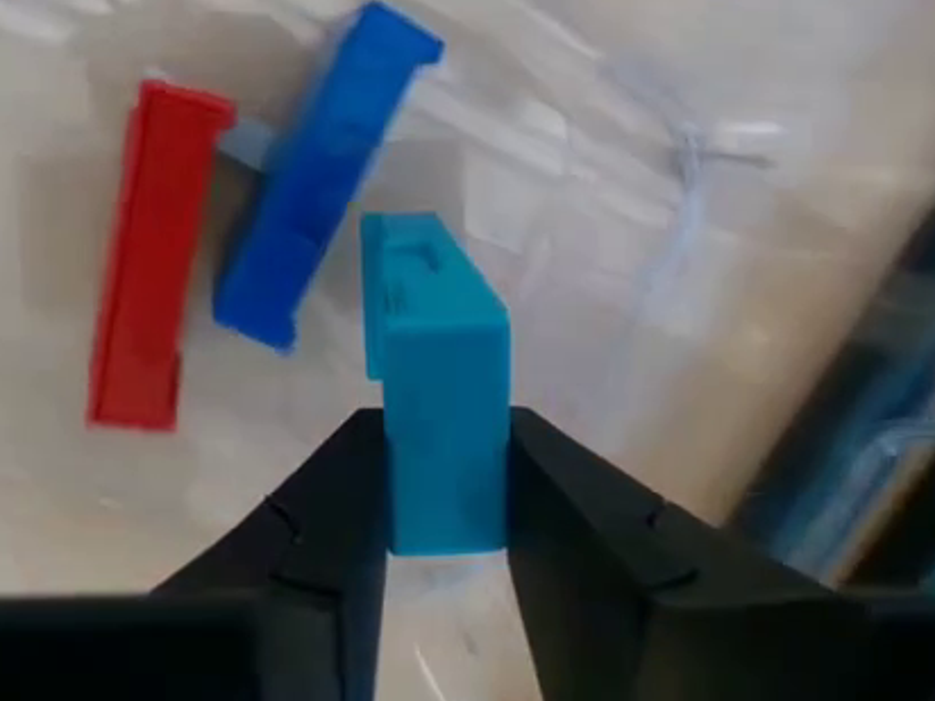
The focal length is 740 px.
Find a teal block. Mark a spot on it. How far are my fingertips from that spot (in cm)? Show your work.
Where the fingertips would meet: at (451, 443), depth ≈ 10.9 cm
Teal block: at (434, 368), depth ≈ 9.1 cm
Forward = object depth - fingertip depth = 9.1 - 10.9 = -1.8 cm
Right of the fingertips ≈ -0.4 cm
Down from the fingertips ≈ -1.2 cm
Total distance = sqrt(forward^2 + right^2 + down^2) = sqrt((-1.8)^2 + (-0.4)^2 + (-1.2)^2) = 2.2 cm
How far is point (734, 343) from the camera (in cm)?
20.0
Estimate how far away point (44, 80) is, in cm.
14.9
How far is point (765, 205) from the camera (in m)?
0.190
